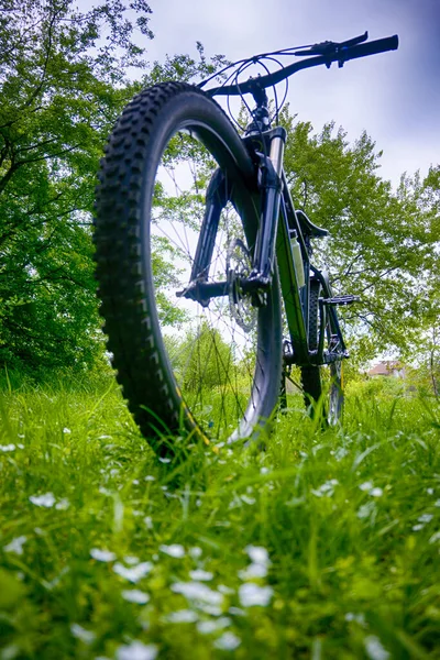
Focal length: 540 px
Query: How far does the brake lever at (332, 46) extend at its longest?
A) 0.2 meters
B) 0.8 meters
C) 1.7 meters
D) 0.4 meters
Result: A) 0.2 meters
Query: Checking: how far is the bicycle frame at (266, 248) from my camera right now?
A) 0.6 meters
B) 1.2 meters
C) 0.8 meters
Result: B) 1.2 meters
Query: please estimate depth for the brake lever at (332, 46)
A) 1.4 meters
B) 0.7 meters
Result: A) 1.4 meters
